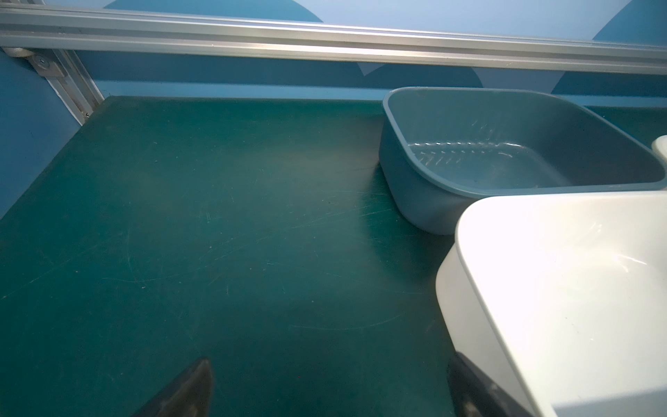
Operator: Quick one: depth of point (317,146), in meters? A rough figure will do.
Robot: 0.29 meters
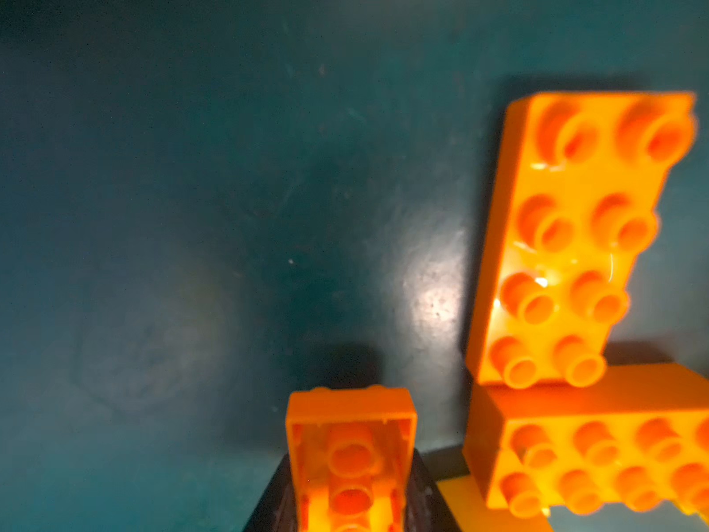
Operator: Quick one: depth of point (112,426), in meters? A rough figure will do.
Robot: 0.09 meters
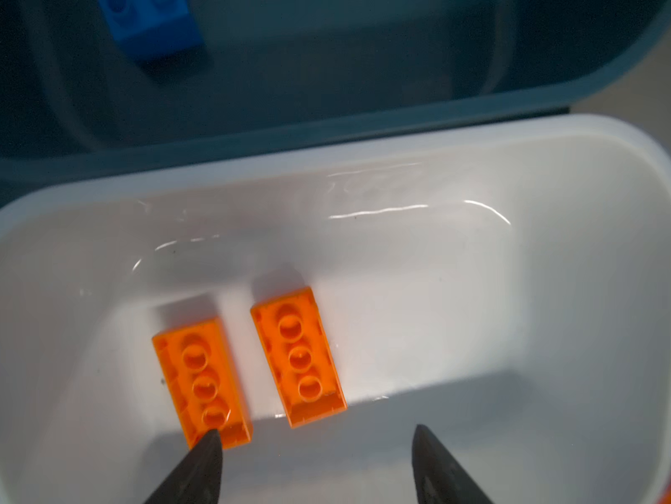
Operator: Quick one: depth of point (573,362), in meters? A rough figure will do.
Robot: 0.14 meters
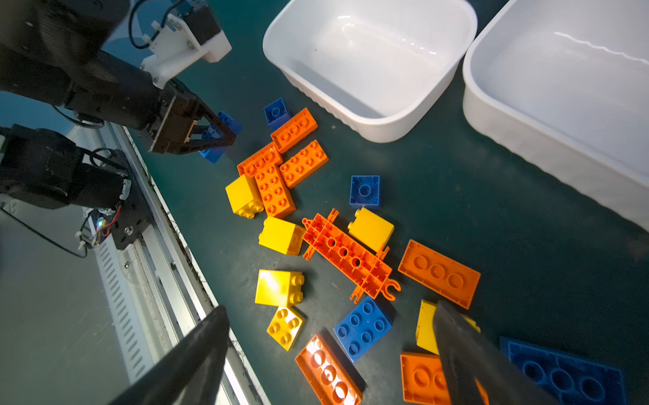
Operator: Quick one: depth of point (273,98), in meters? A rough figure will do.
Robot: 0.37 meters
